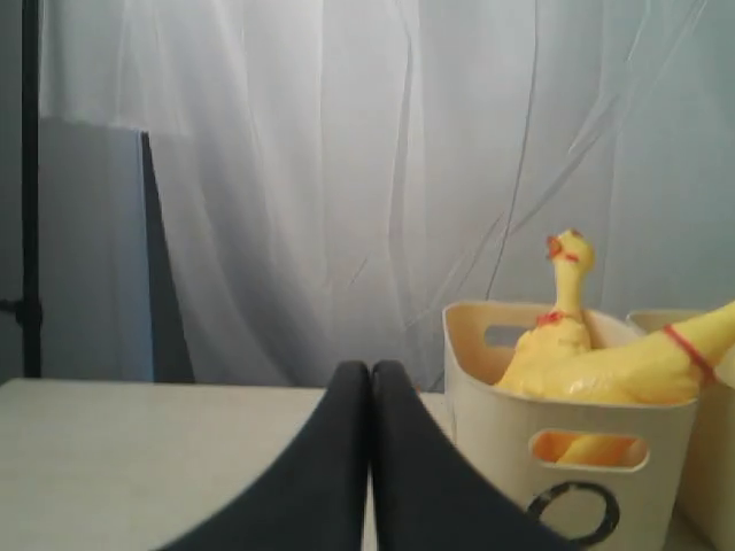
### Depth estimate for the surface at column 154, row 412, please. Roughly is fine.
64 centimeters

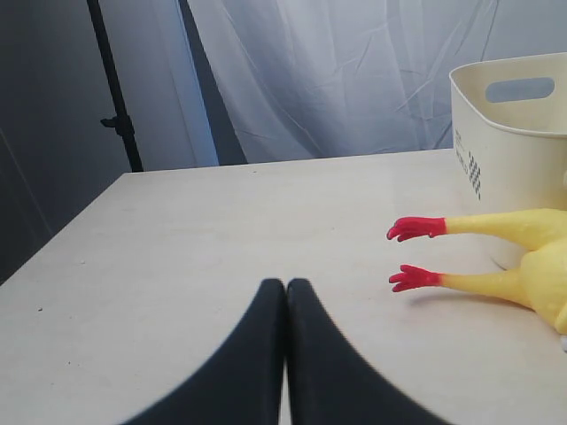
### Depth estimate for the surface at column 231, row 193, please. Roughly is fine.
64 centimeters

